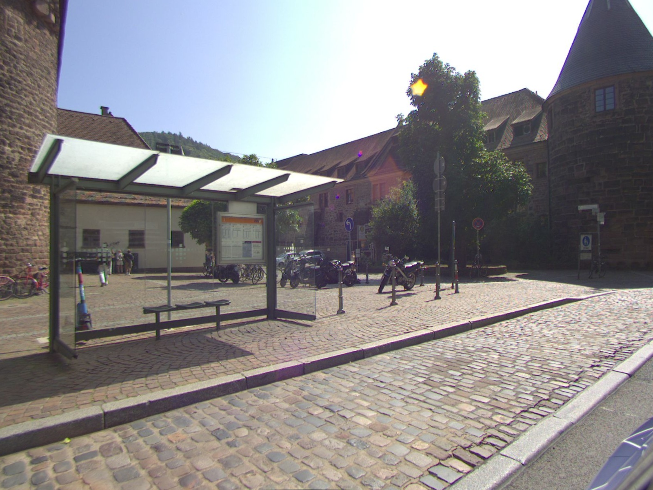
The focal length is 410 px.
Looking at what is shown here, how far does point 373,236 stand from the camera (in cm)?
3321

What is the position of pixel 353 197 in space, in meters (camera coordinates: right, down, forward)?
(3.05, -5.27, 46.70)

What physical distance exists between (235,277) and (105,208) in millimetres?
14965

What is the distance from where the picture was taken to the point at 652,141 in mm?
24963

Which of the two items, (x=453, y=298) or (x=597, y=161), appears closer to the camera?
(x=453, y=298)

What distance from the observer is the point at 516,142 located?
33.1 m

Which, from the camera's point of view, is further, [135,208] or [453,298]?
[135,208]

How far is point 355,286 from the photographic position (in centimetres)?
1474

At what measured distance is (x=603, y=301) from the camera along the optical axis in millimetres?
10643

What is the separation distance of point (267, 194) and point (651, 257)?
26.9 meters

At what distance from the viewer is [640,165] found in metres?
25.1

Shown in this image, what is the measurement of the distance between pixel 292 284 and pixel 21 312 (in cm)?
929

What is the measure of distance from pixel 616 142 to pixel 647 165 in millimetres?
2081

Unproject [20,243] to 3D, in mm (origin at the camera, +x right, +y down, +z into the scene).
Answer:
(-9987, -42, 12805)

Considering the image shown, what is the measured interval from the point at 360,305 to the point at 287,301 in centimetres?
218

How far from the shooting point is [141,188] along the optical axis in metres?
6.09

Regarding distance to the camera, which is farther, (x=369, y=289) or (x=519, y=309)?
(x=369, y=289)

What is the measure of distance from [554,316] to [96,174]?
28.5 ft

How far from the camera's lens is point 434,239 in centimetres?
2474

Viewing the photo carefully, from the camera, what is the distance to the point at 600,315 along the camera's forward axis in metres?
8.49

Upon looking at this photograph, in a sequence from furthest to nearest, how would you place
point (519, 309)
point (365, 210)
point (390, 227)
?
point (365, 210), point (390, 227), point (519, 309)

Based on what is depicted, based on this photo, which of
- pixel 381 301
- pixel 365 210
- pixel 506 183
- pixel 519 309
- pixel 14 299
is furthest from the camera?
pixel 365 210

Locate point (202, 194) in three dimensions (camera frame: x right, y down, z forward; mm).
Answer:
(-2119, -823, 6813)
